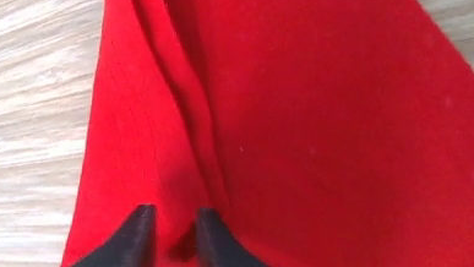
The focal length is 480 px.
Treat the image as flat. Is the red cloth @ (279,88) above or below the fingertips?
The red cloth @ (279,88) appears above the fingertips in the image.
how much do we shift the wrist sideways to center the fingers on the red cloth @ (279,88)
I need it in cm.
Probably 3.0 cm to the right.
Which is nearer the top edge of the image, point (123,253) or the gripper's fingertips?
The gripper's fingertips are closer to the top edge than point (123,253).
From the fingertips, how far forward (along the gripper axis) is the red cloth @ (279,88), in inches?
Approx. 0.8 in.
